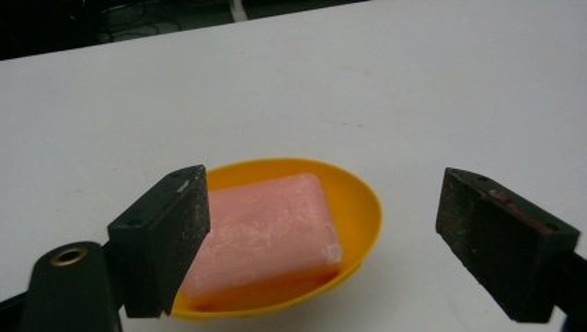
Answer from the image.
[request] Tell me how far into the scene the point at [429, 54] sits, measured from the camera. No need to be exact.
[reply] From the lens, the point at [429, 54] is about 310 millimeters away.
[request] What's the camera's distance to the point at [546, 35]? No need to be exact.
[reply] The point at [546, 35] appears at a camera distance of 335 millimeters.
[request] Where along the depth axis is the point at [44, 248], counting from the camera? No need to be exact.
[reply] The distance between the camera and the point at [44, 248] comes out to 191 millimeters.
